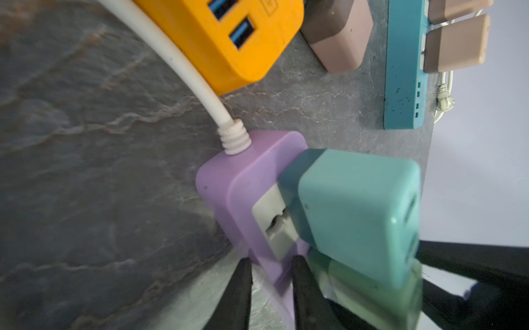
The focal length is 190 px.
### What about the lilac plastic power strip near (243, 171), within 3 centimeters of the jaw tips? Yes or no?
No.

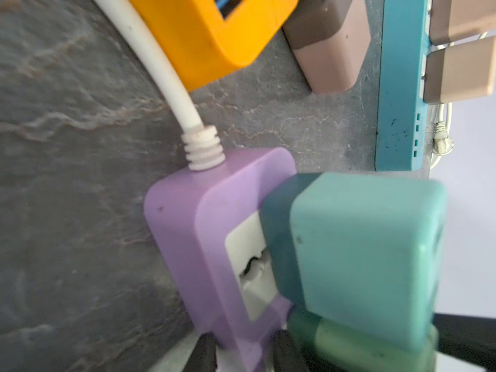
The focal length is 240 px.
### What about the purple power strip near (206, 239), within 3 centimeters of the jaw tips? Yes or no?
No.

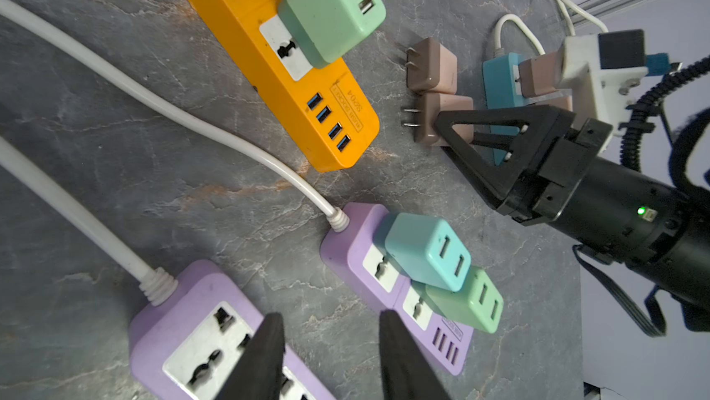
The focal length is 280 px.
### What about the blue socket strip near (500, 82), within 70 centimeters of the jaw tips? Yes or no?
Yes.

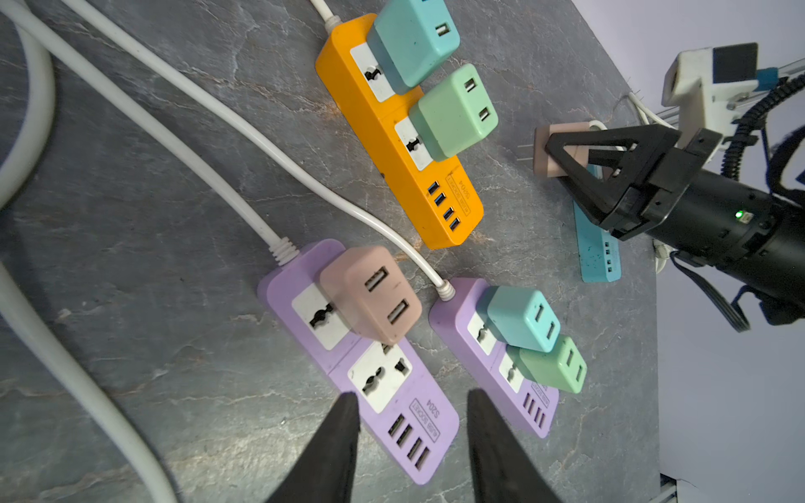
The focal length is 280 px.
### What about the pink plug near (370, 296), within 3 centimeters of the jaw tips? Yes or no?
No.

